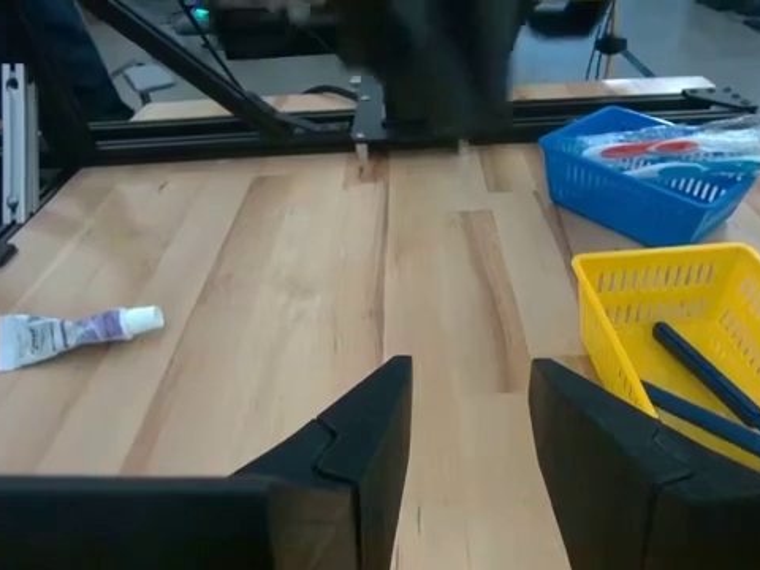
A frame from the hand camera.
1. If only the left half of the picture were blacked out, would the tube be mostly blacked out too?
Yes
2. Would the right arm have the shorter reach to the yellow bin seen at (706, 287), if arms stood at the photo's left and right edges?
Yes
